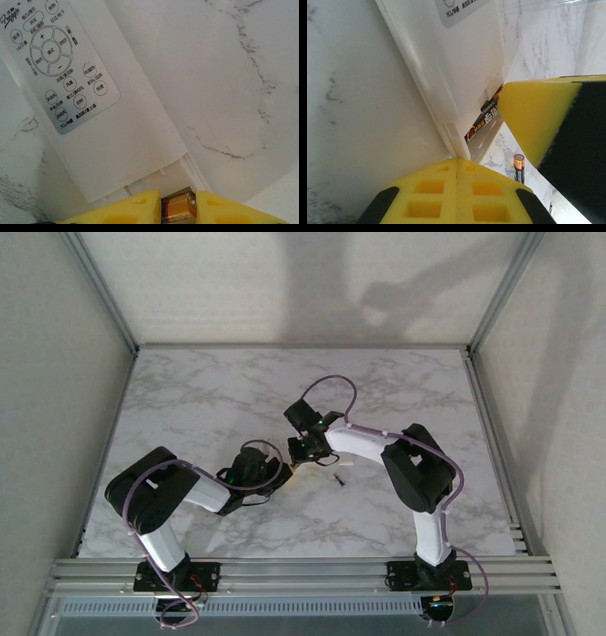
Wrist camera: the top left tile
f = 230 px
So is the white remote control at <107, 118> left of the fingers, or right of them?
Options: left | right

left

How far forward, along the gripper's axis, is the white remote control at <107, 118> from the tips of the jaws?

1.4 cm.

